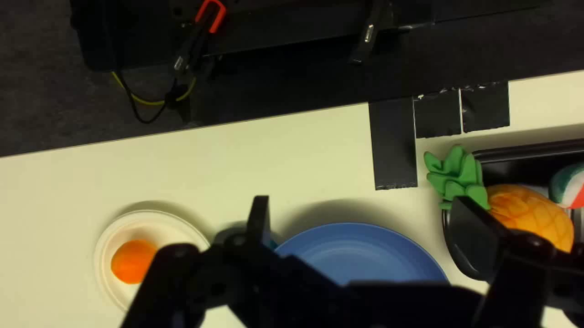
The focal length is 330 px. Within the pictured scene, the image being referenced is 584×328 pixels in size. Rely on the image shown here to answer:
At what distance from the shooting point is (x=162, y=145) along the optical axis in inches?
16.94

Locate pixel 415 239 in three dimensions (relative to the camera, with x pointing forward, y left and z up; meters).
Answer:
(0.413, -0.150, -0.092)

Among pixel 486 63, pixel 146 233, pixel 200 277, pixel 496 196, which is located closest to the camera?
pixel 200 277

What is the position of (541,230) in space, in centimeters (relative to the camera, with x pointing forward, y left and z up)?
(31.7, -23.5, -6.2)

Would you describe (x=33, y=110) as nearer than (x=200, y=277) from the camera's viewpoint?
No

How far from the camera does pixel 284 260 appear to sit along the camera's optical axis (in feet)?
0.320

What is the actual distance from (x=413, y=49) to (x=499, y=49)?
0.842ft

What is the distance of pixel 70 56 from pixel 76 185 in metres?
1.088

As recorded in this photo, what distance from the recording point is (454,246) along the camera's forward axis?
379 mm

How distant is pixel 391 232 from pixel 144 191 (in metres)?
0.318

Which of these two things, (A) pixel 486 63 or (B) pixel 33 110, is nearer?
(A) pixel 486 63

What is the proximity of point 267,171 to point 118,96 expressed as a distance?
3.651 ft

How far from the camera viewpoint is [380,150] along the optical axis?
0.399 m

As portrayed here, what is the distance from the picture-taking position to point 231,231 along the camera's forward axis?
434mm

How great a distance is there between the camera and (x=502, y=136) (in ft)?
1.237

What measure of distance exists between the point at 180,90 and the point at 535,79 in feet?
3.701

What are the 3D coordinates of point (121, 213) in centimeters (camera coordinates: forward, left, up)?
(45.3, 23.3, -6.7)

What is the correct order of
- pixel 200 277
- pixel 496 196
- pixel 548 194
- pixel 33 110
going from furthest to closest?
pixel 33 110, pixel 548 194, pixel 496 196, pixel 200 277

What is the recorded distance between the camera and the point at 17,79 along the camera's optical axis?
131.7 centimetres

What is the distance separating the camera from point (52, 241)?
0.474 metres

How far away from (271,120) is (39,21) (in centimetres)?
134.9

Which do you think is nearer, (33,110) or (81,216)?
(81,216)

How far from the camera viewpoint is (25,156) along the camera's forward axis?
0.453m
